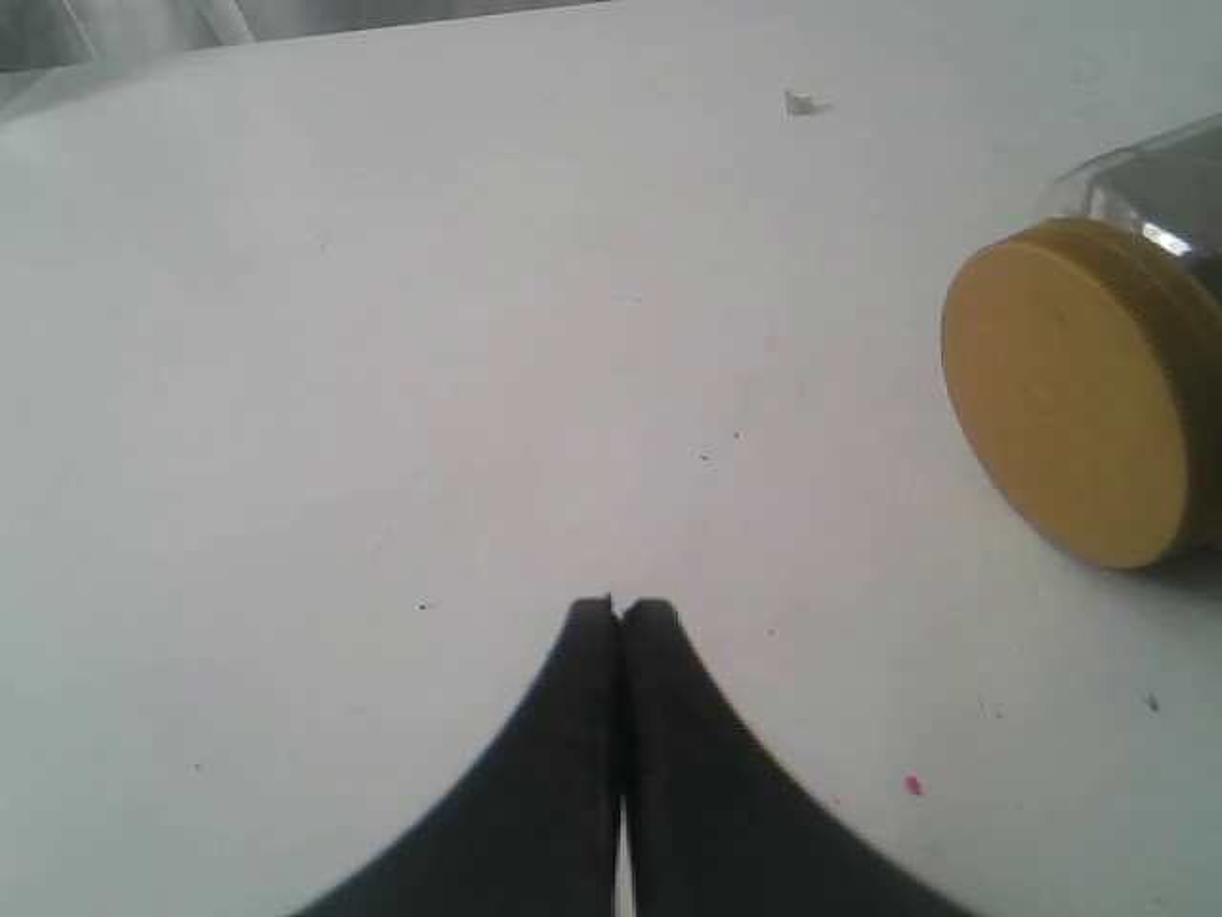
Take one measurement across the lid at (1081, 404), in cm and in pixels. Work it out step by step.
Real span ≈ 8.7 cm
Opposite edges: (1081, 220), (1081, 556)
Apparent span = 556 - 220 = 336 px
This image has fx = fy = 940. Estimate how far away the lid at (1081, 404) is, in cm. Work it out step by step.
Distance = focal length × real span / apparent span = 940 × 8.7 / 336 = 24.3 cm
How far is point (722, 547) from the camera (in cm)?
28.9
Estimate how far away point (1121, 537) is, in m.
0.233
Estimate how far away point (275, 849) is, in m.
0.237
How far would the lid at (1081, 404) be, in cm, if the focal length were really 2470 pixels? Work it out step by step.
Distance = focal length × real span / apparent span = 2470 × 8.7 / 336 = 64.0 cm
